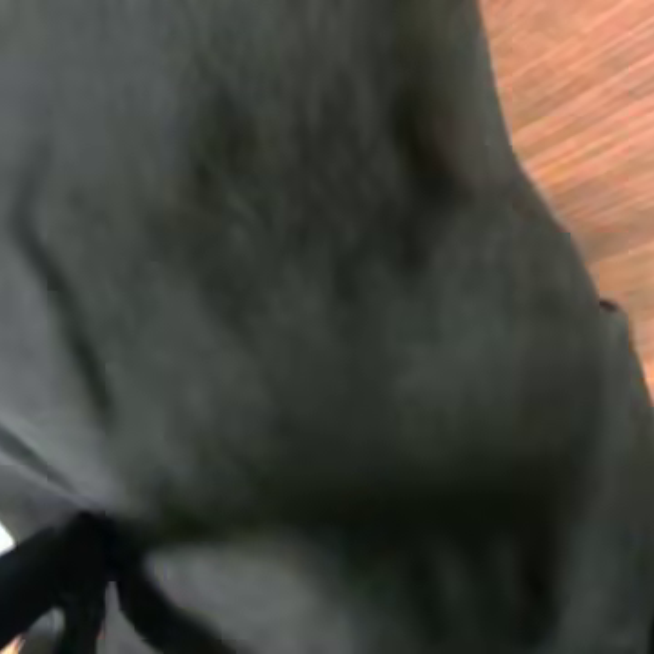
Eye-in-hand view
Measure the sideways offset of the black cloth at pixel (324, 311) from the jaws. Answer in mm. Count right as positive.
-12
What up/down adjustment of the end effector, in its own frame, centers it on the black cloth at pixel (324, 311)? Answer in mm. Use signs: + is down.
-28
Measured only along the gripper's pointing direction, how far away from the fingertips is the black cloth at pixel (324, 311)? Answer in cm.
2.8
